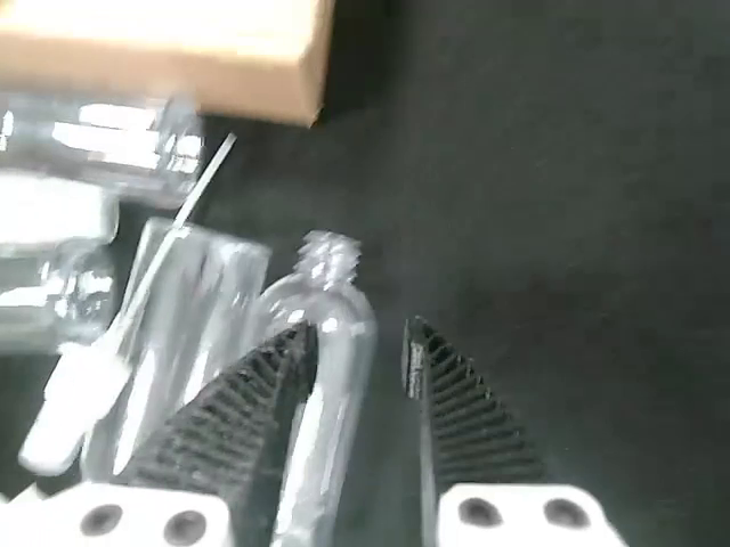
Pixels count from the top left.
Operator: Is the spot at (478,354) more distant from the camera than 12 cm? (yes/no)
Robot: yes
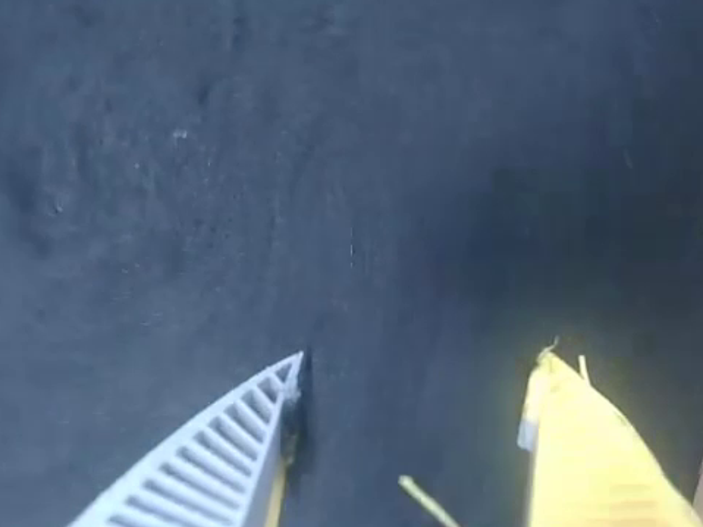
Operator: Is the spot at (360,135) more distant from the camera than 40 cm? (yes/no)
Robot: no
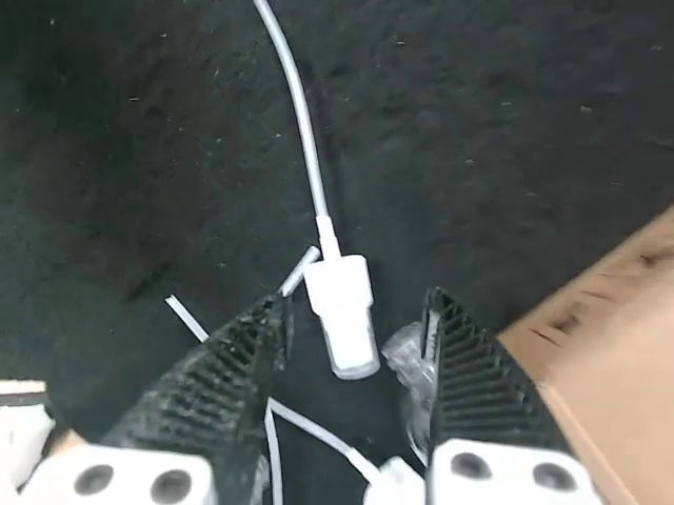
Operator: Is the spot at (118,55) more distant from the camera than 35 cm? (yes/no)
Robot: no
